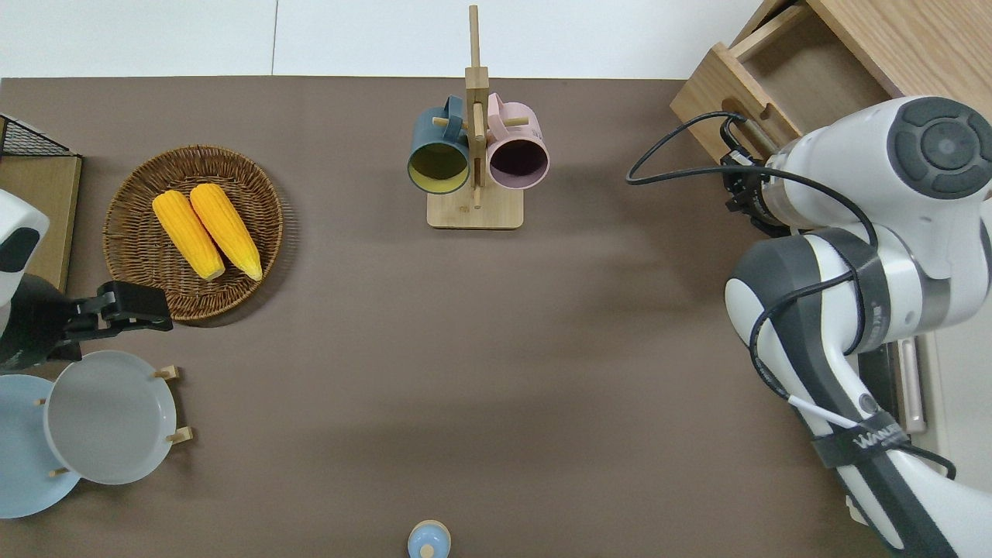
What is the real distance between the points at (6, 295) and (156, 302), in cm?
12.8
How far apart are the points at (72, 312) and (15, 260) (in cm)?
7.9
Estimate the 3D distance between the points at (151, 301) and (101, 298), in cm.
4.8
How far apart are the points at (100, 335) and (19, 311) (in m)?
0.083
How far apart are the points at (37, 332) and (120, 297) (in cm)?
5.8
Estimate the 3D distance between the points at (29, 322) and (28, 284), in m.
0.030
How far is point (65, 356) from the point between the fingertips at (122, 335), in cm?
4.6
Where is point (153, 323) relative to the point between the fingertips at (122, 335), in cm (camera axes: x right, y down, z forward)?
4.8, -1.4, -2.8
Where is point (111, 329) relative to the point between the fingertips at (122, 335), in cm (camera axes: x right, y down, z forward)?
3.9, -1.2, -6.8
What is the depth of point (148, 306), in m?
0.455
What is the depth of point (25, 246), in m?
0.349
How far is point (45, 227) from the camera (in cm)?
35.7
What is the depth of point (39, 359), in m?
0.397
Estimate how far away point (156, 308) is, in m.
0.471
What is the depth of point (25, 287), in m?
0.379
